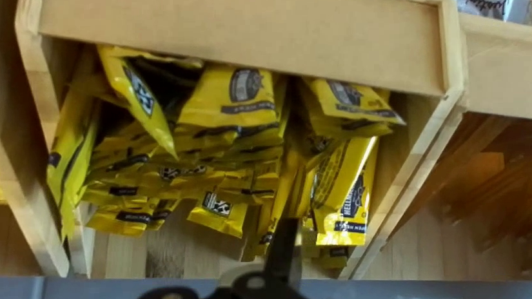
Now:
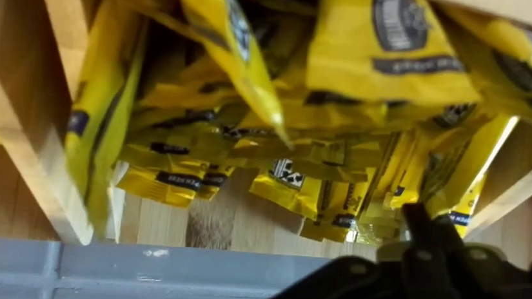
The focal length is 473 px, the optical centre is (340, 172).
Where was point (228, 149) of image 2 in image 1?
[164, 185]
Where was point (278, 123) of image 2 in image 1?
[171, 147]
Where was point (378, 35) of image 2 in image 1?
[230, 93]
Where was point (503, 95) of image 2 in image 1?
[324, 124]
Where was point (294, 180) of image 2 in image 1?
[223, 209]
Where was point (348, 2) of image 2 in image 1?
[215, 77]
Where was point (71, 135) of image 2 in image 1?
[49, 166]
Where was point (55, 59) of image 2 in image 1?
[38, 130]
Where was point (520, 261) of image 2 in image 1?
[436, 271]
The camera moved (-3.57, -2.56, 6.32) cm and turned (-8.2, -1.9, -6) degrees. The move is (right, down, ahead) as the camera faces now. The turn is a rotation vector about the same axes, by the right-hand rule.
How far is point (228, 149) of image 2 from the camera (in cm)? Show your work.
Match in image 1: (164, 185)
Lens distortion: small
Corrected for the turn = (164, 185) rotated by (8.2, 1.9, 6) degrees = (183, 100)
Parallax in y = 100 - 149 = -49 px
Pixels from centre = 100 - 172 = -72 px
Depth = (focal length * move down - pixels from centre * move ahead) / parallax = (473 * (-2.56) - (-72) * 6.32) / (-49) = (-1210.88 - (-455.04)) / (-49) = -755.84 / (-49) = 15.4 cm
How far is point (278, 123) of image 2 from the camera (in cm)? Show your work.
Match in image 1: (171, 147)
Lens distortion: small
Corrected for the turn = (171, 147) rotated by (8.2, 1.9, 6) degrees = (192, 62)
Parallax in x = 192 - 278 = -86 px
Pixels from centre = 192 - 340 = -148 px
Depth = (focal length * move right - pixels from centre * move ahead) / parallax = (473 * (-3.57) - (-148) * 6.32) / (-86) = (-1688.61 - (-935.36)) / (-86) = -753.25 / (-86) = 8.8 cm
